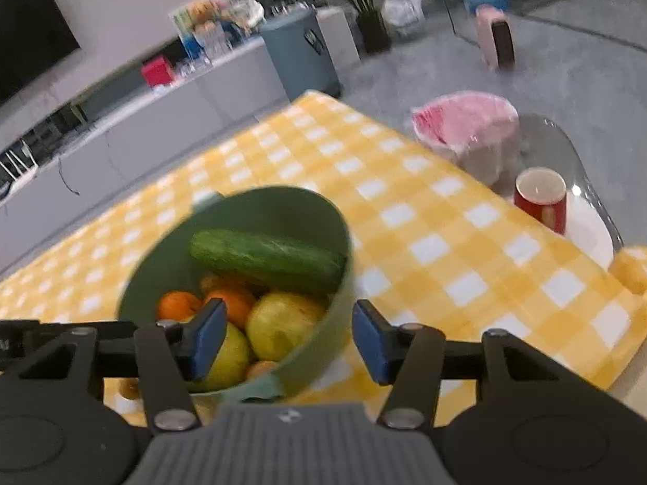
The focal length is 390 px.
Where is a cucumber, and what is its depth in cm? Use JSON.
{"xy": [277, 262], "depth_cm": 26.1}
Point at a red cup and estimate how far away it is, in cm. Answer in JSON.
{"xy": [540, 194], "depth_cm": 49.5}
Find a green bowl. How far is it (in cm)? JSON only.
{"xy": [277, 210], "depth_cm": 34.0}
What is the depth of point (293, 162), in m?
0.510
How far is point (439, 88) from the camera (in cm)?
136.2
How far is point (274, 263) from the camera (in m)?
0.262
